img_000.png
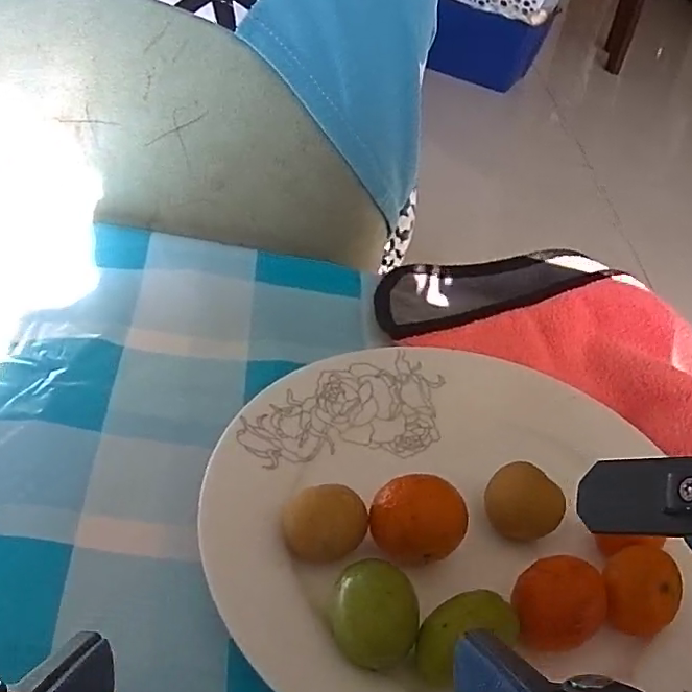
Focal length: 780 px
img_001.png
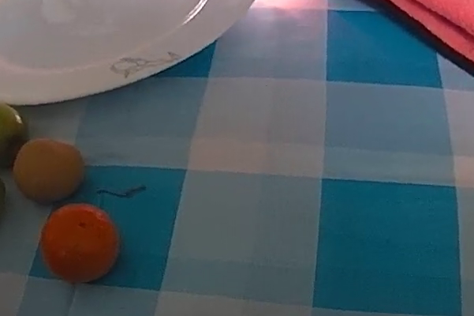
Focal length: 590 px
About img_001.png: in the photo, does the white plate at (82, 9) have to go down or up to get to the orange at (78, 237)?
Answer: Down
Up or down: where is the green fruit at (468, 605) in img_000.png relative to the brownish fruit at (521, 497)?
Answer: Down
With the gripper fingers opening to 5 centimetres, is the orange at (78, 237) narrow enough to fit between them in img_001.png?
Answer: Yes
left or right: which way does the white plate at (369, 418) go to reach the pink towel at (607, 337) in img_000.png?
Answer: Right
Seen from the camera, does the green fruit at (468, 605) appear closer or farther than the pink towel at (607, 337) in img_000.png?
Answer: Closer
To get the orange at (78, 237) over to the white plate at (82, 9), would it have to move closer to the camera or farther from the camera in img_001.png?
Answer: Farther
